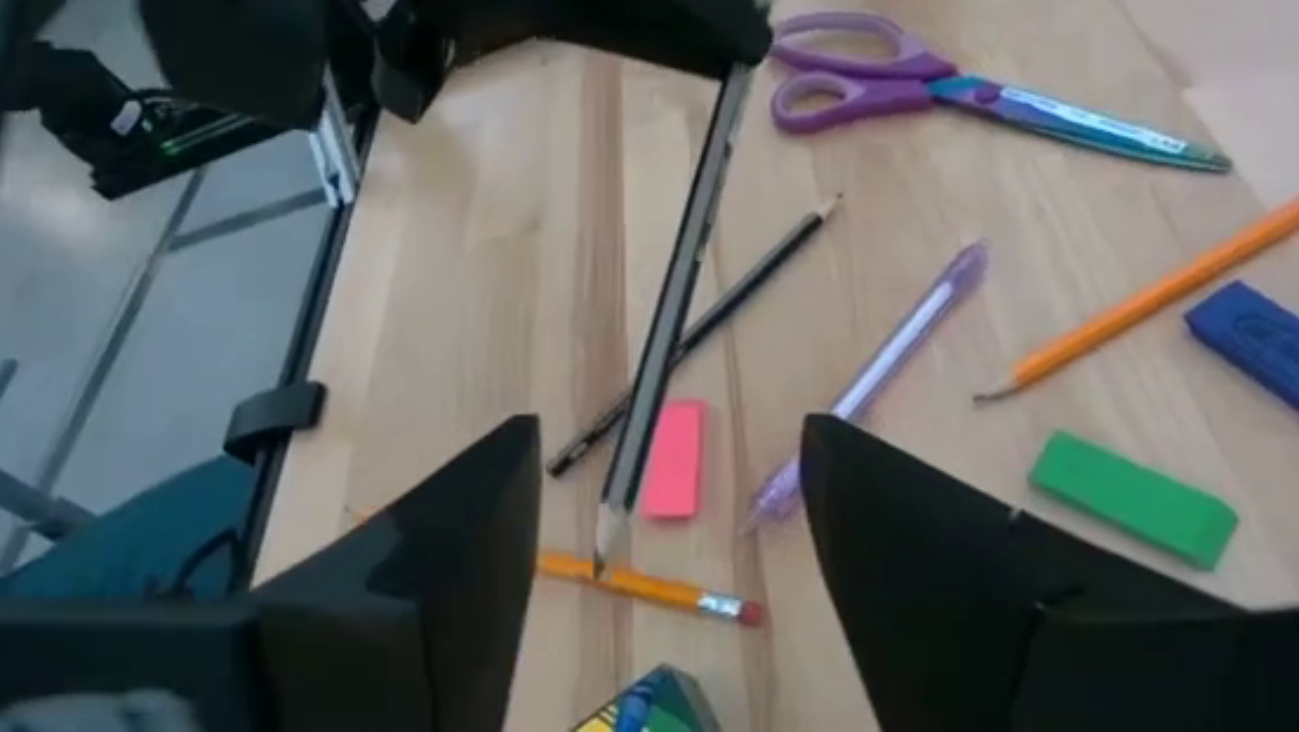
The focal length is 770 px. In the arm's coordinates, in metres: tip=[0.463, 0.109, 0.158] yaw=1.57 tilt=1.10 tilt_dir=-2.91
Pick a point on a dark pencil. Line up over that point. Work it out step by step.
Dark pencil: at (810, 224)
Spot straight below the gripper: (863, 692)
Offset right in the image ≈ 0.017 m, after correcting for the viewing angle (in raw pixels, the point is left of the landing spot)
Offset up in the image ≈ 0.181 m
Image right, in the arm's axes = (cos(yaw), sin(yaw)) = (cos(1.57), sin(1.57)) = (0.001, 1.000)
Image up, in the arm's axes = (-sin(yaw), cos(yaw)) = (-1.000, 0.001)
Move = offset right × image right + offset up × image up = 0.017 × (0.001, 1.000) + 0.181 × (-1.000, 0.001) = (-0.181, 0.017) m
Goal = tip + move = (0.463, 0.109) + (-0.181, 0.017) = (0.282, 0.126) m
Distance to move = √((-0.181)² + 0.017²) = 0.182 m
Lined up to begin with (within 0.02 m)? 0.182 ≥ 0.02, so no
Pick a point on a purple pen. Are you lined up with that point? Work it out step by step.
Purple pen: at (777, 495)
Spot straight below the gripper: (863, 692)
Offset right in the image ≈ -0.015 m
Offset up in the image ≈ 0.063 m
Image right, in the arm's axes = (cos(yaw), sin(yaw)) = (cos(1.57), sin(1.57)) = (0.001, 1.000)
Image up, in the arm's axes = (-sin(yaw), cos(yaw)) = (-1.000, 0.001)
Move = offset right × image right + offset up × image up = -0.015 × (0.001, 1.000) + 0.063 × (-1.000, 0.001) = (-0.063, -0.015) m
Goal = tip + move = (0.463, 0.109) + (-0.063, -0.015) = (0.400, 0.094) m
Distance to move = √((-0.063)² + (-0.015)²) = 0.065 m
Lined up (within 0.02 m)? 0.065 ≥ 0.02, so no
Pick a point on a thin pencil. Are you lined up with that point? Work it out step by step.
Thin pencil: at (1029, 368)
Spot straight below the gripper: (863, 692)
Offset right in the image ≈ 0.074 m
Offset up in the image ≈ 0.091 m
Image right, in the arm's axes = (cos(yaw), sin(yaw)) = (cos(1.57), sin(1.57)) = (0.001, 1.000)
Image up, in the arm's axes = (-sin(yaw), cos(yaw)) = (-1.000, 0.001)
Move = offset right × image right + offset up × image up = 0.074 × (0.001, 1.000) + 0.091 × (-1.000, 0.001) = (-0.091, 0.074) m
Goal = tip + move = (0.463, 0.109) + (-0.091, 0.074) = (0.372, 0.183) m
Distance to move = √((-0.091)² + 0.074²) = 0.117 m
Lined up (within 0.02 m)? 0.117 ≥ 0.02, so no
